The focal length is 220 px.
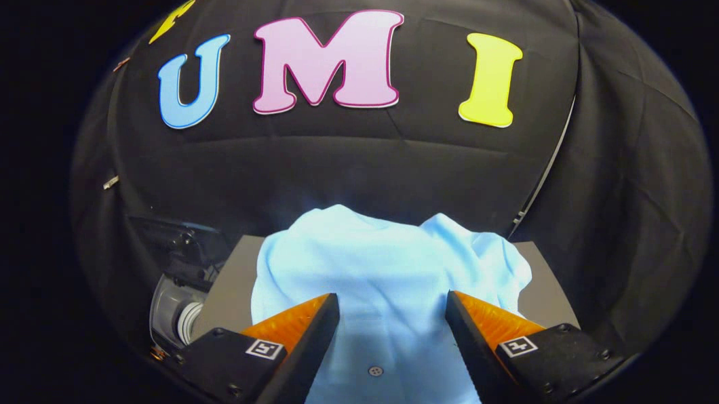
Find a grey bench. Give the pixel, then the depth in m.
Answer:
(226,289), 0.184 m

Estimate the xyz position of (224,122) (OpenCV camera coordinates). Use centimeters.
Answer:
(-36.6, -23.6, 47.3)

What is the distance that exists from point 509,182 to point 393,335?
623 mm

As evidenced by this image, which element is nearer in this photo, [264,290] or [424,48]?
[264,290]

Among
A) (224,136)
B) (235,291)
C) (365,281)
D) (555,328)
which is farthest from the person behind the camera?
(224,136)

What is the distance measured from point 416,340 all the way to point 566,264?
721mm

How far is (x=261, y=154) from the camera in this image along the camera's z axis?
52.8 centimetres

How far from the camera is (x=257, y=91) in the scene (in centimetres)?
43.1

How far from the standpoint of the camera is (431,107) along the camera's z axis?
446 millimetres

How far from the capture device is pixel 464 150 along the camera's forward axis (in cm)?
50.2

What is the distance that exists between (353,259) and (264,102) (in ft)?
1.582

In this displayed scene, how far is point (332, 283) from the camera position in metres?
0.162

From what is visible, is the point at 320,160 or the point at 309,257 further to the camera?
the point at 320,160

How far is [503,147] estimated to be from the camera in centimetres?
48.8

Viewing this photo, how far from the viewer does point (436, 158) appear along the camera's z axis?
0.518 m

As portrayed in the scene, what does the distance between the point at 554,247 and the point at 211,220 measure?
1.181 m

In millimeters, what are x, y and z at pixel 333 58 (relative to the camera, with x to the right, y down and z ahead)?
(-73, -357, 388)

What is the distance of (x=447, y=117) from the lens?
45.7 cm
